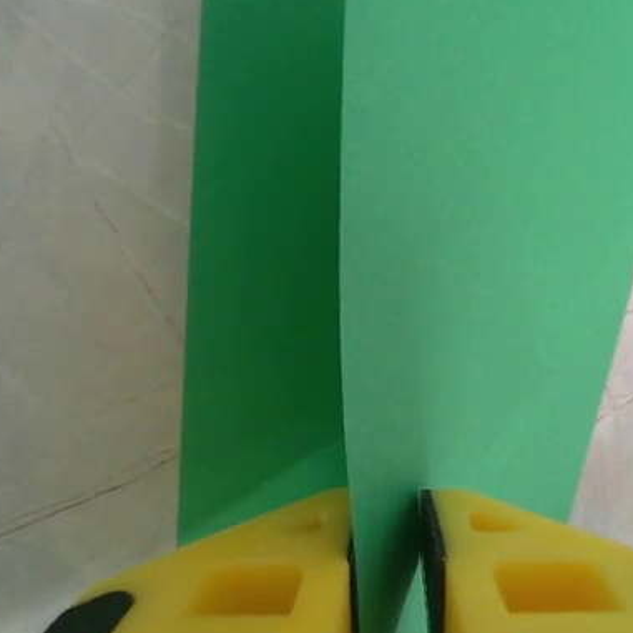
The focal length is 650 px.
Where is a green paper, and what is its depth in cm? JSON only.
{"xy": [261, 401], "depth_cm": 9.5}
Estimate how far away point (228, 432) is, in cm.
9.4
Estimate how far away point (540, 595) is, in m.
0.070
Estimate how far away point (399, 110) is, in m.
0.090
